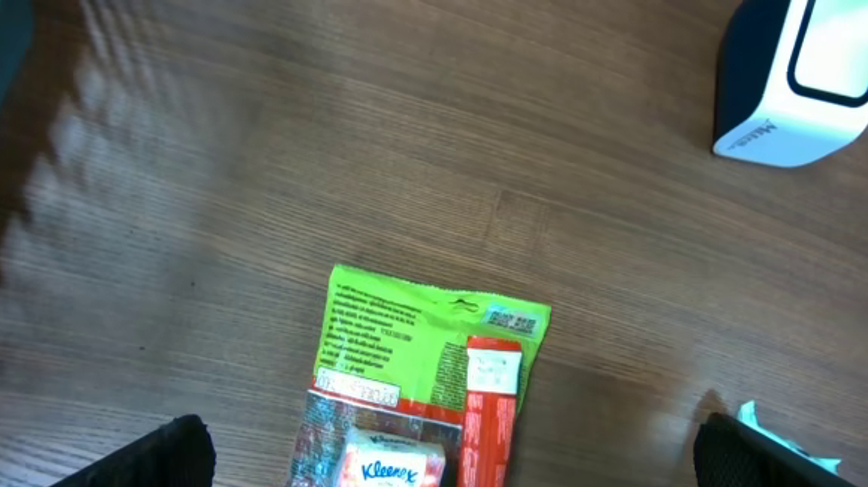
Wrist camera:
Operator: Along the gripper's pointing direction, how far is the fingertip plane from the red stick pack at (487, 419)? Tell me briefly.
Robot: 144mm.
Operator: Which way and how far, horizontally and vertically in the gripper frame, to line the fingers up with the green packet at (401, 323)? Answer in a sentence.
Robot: The gripper should go 33mm left and 83mm down.
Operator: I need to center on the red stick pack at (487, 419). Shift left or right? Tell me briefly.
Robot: right
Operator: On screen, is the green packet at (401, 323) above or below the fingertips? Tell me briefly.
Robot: The green packet at (401, 323) appears above the fingertips in the shot.
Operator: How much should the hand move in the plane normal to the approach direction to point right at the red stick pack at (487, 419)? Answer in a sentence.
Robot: It's 18mm right and 130mm down.
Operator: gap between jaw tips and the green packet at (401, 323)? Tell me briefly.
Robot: Looks like 195mm.
